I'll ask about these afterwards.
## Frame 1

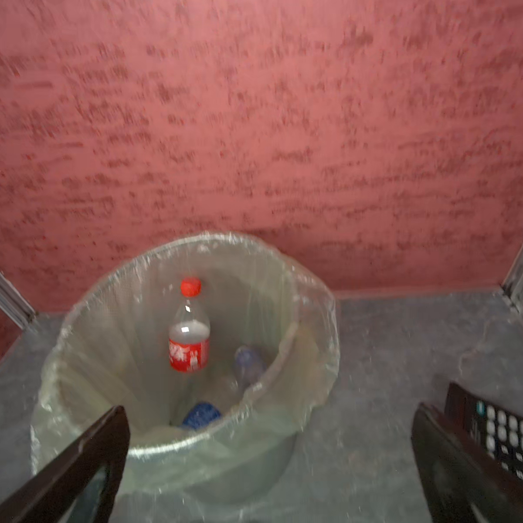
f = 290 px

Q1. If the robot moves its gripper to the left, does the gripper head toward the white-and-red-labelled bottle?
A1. Yes.

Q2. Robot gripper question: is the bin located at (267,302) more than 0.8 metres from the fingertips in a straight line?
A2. No.

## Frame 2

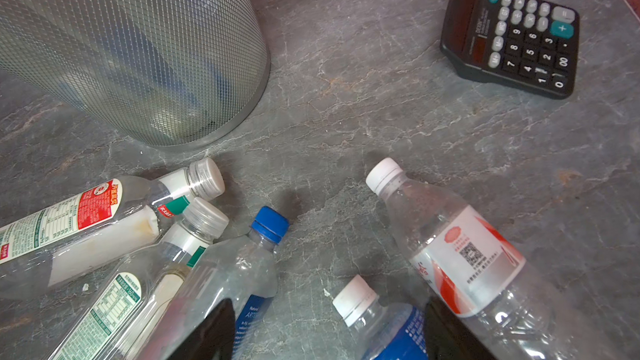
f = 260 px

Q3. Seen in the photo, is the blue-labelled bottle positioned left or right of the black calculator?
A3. Left.

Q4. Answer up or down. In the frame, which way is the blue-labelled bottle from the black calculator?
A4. Down.

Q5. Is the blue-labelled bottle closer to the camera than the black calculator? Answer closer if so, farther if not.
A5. Closer.

